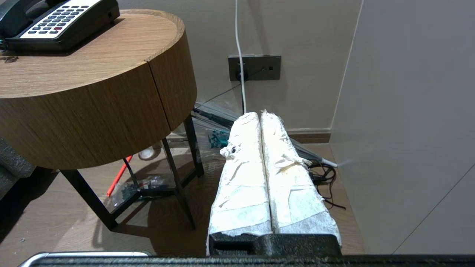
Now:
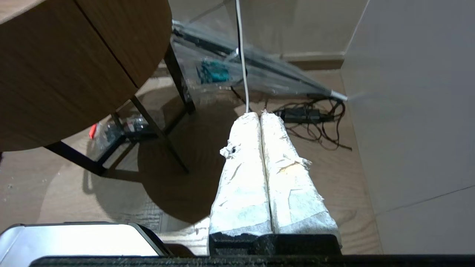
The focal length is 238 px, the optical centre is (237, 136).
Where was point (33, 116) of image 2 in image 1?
[104, 138]
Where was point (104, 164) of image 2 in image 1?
[116, 219]
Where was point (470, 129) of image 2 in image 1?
[417, 163]
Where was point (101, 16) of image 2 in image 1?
[161, 79]
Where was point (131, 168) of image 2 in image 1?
[141, 223]
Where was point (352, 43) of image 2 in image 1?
[334, 120]
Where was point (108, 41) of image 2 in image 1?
[161, 95]
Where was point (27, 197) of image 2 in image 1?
[36, 250]
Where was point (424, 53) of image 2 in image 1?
[380, 116]
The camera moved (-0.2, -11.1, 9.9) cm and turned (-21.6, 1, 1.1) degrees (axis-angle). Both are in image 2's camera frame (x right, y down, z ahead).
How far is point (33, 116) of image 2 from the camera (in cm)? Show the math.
Same point in image 1: (104, 138)
Lens distortion: small
With the camera's turn undone = (104, 138) rotated by (21.6, -1, -1.1) degrees = (88, 47)
Shift in y = 47 - 116 = -69 px
Pixels from centre = 47 - 136 = -89 px
Depth = (focal length * move down - pixels from centre * move ahead) / shift = (238 * (-11.1) - (-89) * 9.9) / (-69) = (-2641.8 - (-881.1)) / (-69) = -1760.7 / (-69) = 25.5 cm
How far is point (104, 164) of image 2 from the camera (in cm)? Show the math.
Same point in image 1: (116, 219)
Lens distortion: small
With the camera's turn undone = (116, 219) rotated by (21.6, -1, -1.1) degrees = (118, 129)
Shift in y = 129 - 164 = -35 px
Pixels from centre = 129 - 136 = -7 px
Depth = (focal length * move down - pixels from centre * move ahead) / shift = (238 * (-11.1) - (-7) * 9.9) / (-35) = (-2641.8 - (-69.3)) / (-35) = -2572.5 / (-35) = 73.5 cm
